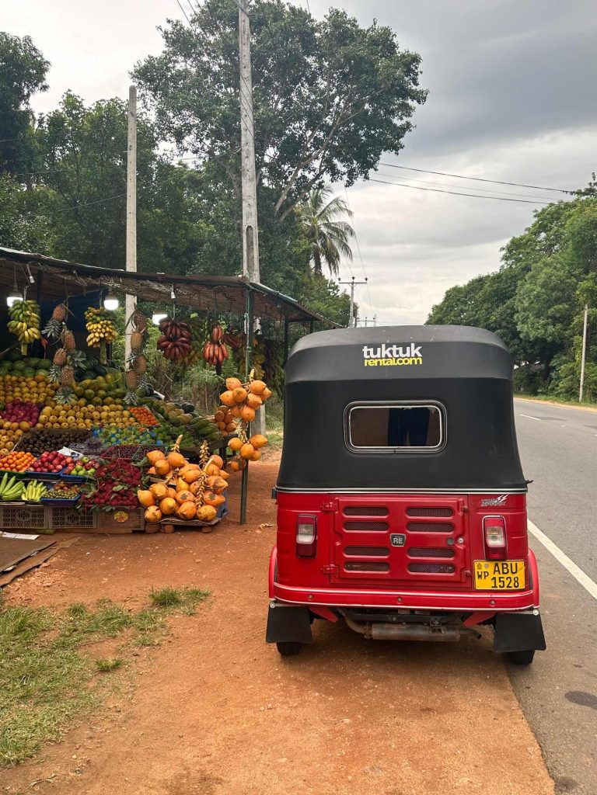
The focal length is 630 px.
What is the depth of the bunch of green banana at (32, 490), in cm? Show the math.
Edge pixels: (22, 491), (46, 491)
True span ≈ 29.5 cm
Span in pixels = 46 - 22 = 24 px
Depth = focal length · true span / span in pixels = 630 · 29.5 / 24 = 774.4 cm
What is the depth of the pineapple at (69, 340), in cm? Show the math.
Edge pixels: (66, 327), (70, 354)
True span ≈ 36.4 cm
Span in pixels = √((70 - 66)² + (354 - 327)²) = 27 px
Depth = focal length · true span / span in pixels = 630 · 36.4 / 27 = 849.3 cm
